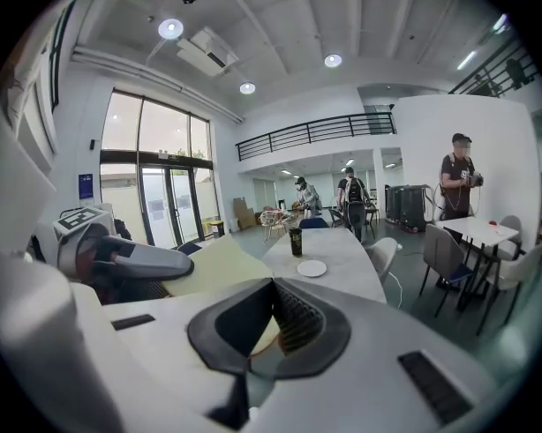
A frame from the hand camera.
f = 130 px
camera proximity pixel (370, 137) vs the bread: not in view
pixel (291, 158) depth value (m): 4.43
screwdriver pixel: not visible
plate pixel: (312, 268)
